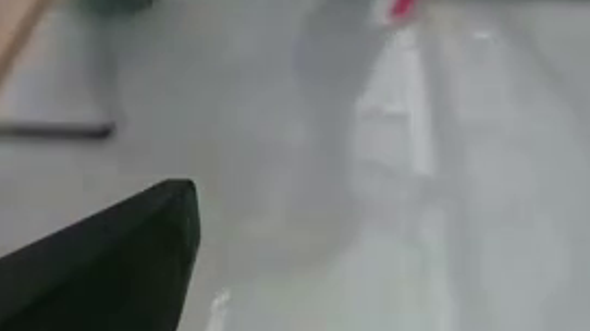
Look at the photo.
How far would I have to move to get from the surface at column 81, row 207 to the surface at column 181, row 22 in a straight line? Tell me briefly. Around 20.9 cm, point to point.
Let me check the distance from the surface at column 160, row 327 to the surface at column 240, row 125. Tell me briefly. The distance is about 39.6 cm.
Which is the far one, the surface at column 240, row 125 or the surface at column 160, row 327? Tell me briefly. I'd go with the surface at column 240, row 125.
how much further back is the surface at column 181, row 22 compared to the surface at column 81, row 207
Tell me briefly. Around 15.3 cm, I think.
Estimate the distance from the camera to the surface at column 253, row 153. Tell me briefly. Estimated at 47.1 cm.
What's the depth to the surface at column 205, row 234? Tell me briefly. Close to 42.0 cm.
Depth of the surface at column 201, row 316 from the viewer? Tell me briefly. Around 37.9 cm.
